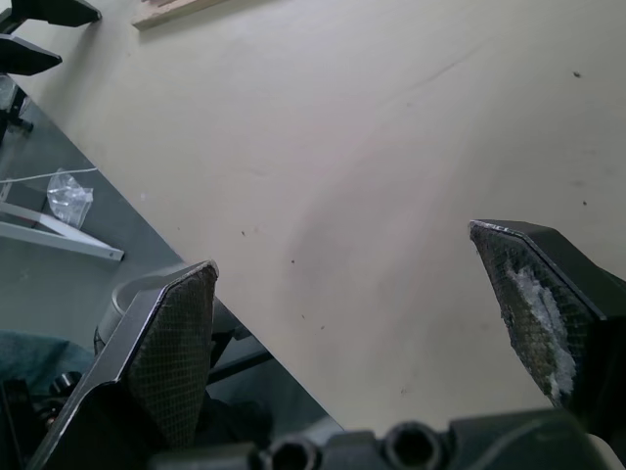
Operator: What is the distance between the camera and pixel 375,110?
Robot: 6 inches
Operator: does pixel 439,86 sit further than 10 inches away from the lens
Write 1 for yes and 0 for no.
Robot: 0
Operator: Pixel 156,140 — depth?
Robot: 9 inches
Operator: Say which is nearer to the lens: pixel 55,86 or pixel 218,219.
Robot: Pixel 218,219
